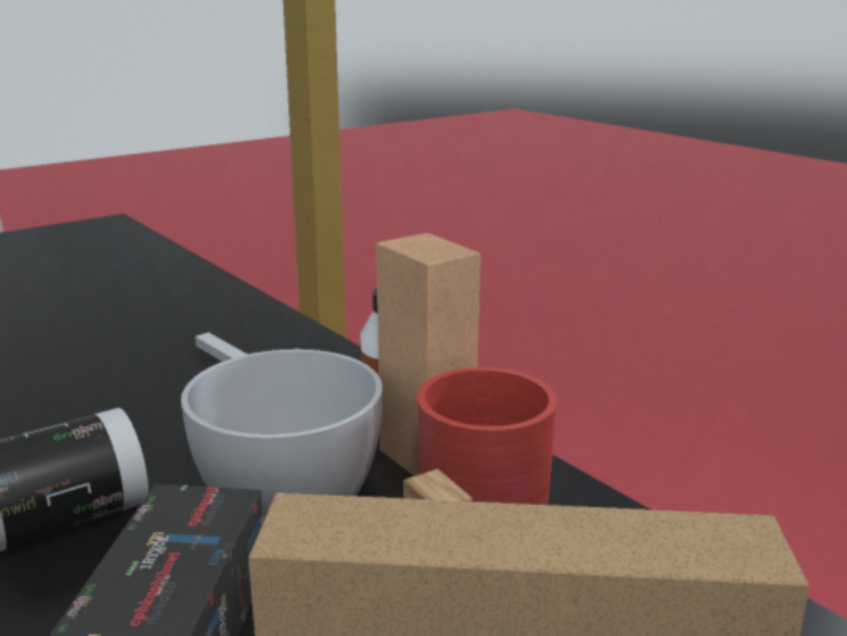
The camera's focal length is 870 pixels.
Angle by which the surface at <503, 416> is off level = 89°
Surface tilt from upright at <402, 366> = 0°
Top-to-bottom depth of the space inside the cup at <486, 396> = 3.0 inches
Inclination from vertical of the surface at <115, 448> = 42°
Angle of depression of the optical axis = 21°
